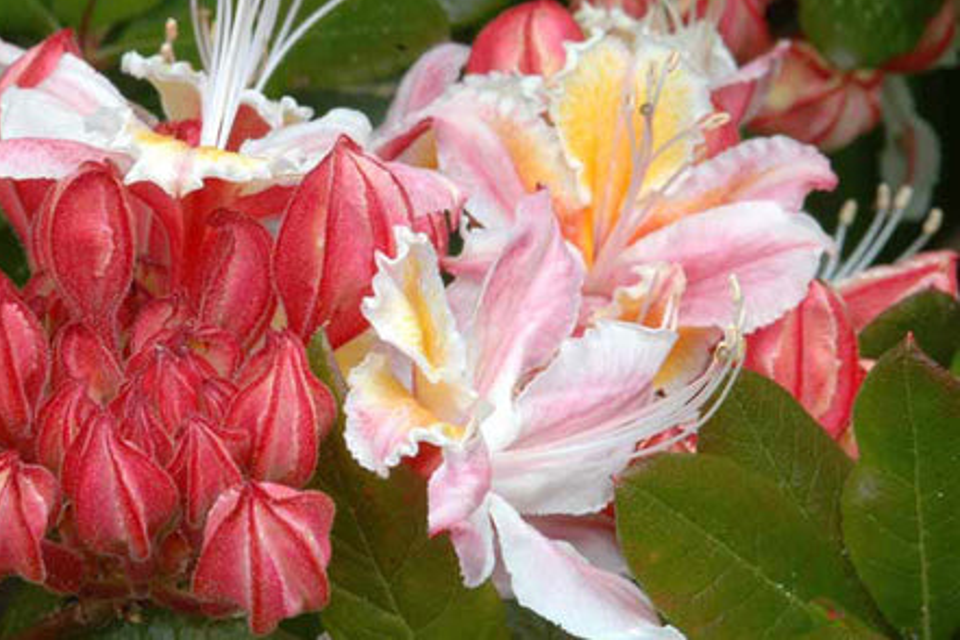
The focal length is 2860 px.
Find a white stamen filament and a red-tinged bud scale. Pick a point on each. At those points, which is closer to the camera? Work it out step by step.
White stamen filament: pixel (876, 234), depth: about 42.9 cm
Red-tinged bud scale: pixel (336, 240), depth: about 30.4 cm
Compare the depths: 30.4 < 42.9
Answer: red-tinged bud scale
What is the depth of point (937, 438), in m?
0.306
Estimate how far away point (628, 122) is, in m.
0.341
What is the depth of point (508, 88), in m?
0.336
